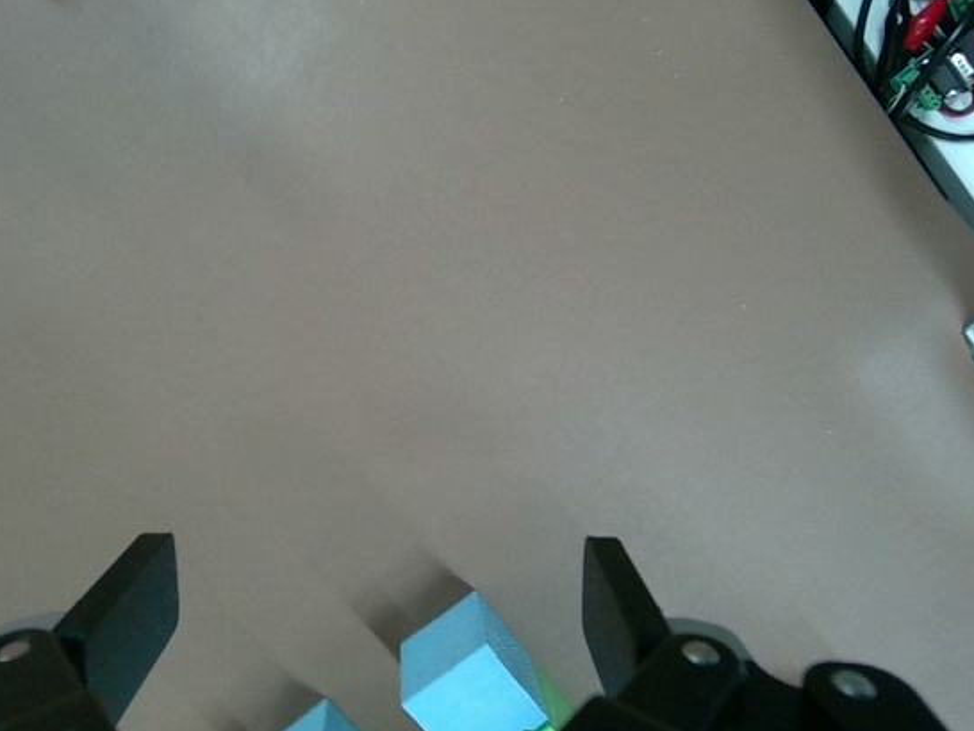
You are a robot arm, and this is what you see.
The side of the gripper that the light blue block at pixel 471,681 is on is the right.
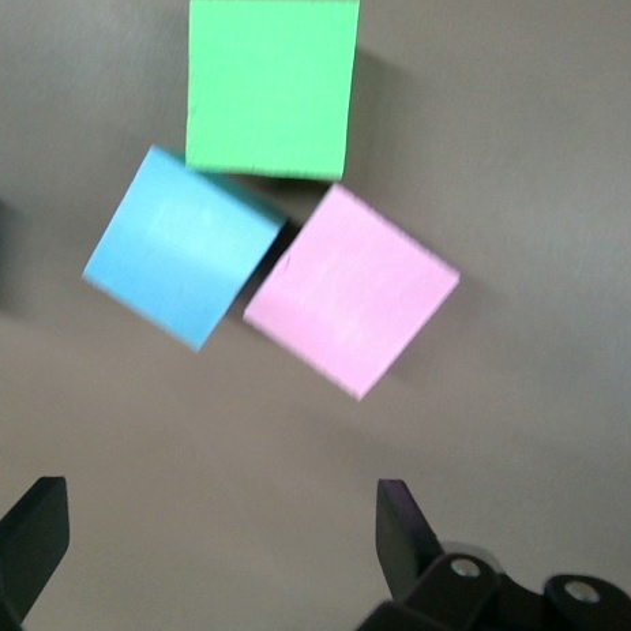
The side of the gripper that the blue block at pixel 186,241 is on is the left.
